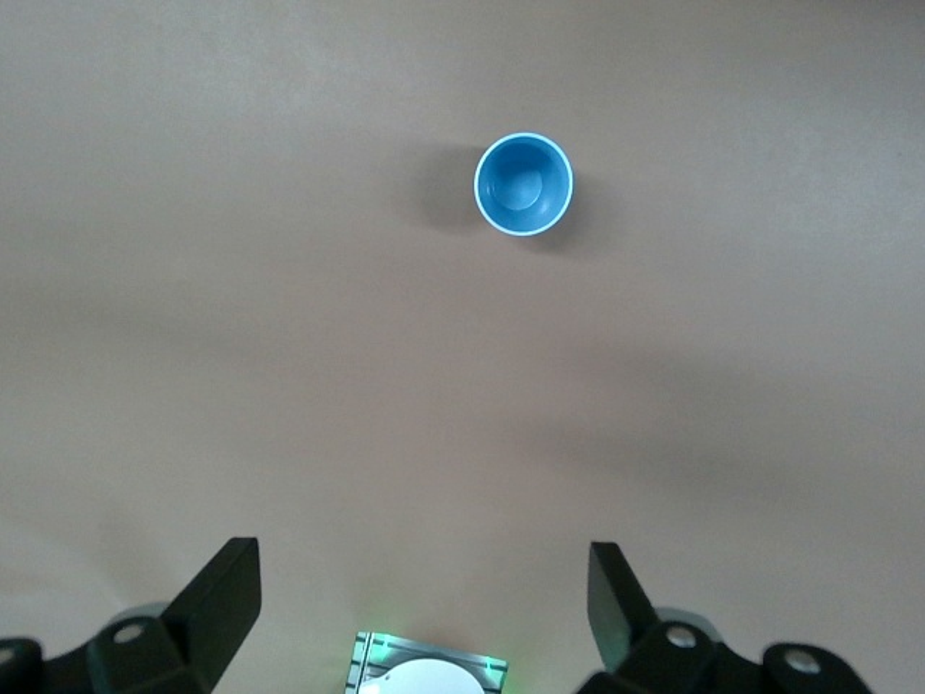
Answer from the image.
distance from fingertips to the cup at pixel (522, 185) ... 44.3 centimeters
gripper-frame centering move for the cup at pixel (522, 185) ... 6.9 centimeters to the right and 17.3 centimeters up
